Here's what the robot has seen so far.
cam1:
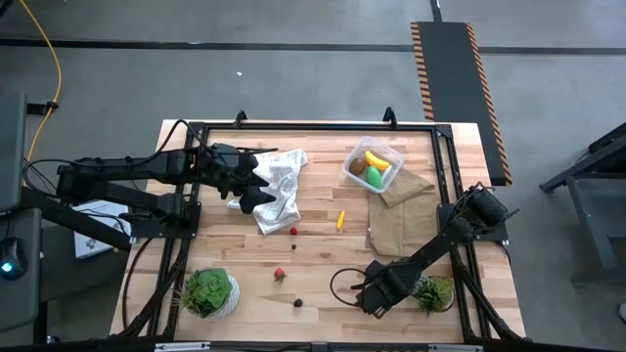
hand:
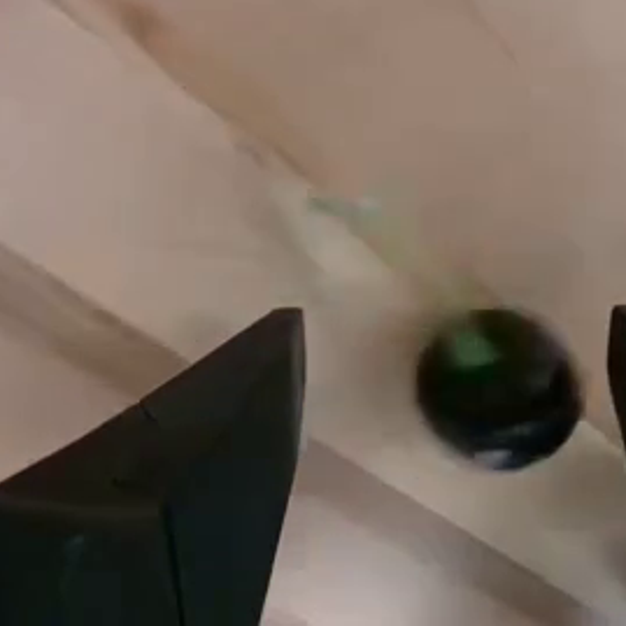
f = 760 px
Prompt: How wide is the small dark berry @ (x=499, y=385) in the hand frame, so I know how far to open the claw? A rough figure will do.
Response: The width of the small dark berry @ (x=499, y=385) in the hand frame is 1 inch.

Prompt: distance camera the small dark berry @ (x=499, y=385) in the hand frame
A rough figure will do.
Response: The camera sees the small dark berry @ (x=499, y=385) in the hand frame at a depth of 5 inches.

